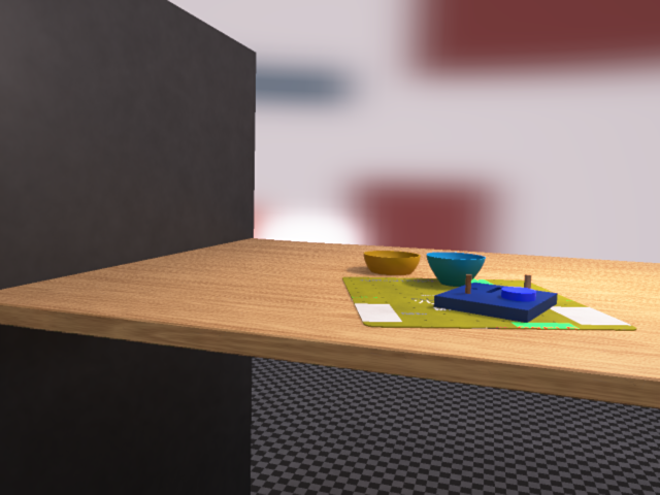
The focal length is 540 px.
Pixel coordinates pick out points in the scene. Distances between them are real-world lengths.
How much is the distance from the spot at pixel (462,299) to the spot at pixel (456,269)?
approx. 16.3 centimetres

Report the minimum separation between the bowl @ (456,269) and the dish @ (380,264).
approx. 5.3 centimetres

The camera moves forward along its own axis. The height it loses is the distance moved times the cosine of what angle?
approx. 83 degrees

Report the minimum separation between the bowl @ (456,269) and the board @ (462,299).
approx. 2.7 centimetres

